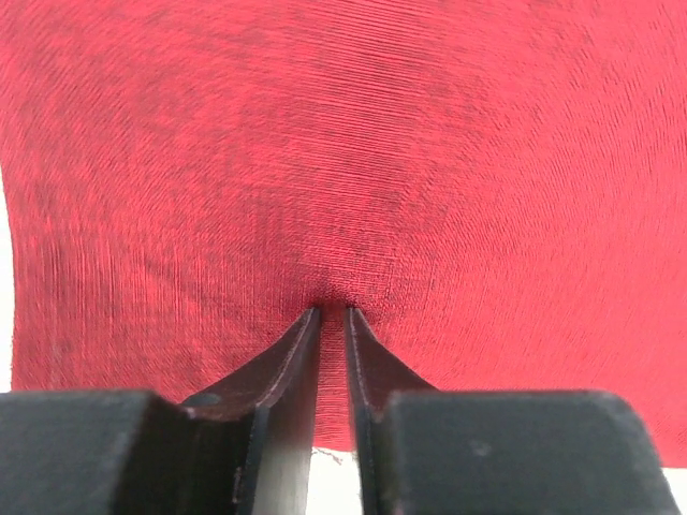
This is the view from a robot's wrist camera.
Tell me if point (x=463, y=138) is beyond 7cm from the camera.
Yes
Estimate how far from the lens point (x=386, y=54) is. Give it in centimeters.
11.5cm
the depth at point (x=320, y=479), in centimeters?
18.9cm
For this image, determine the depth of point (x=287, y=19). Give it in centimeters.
10.9cm
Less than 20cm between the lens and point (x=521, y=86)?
Yes
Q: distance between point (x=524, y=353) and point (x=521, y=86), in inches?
3.9in
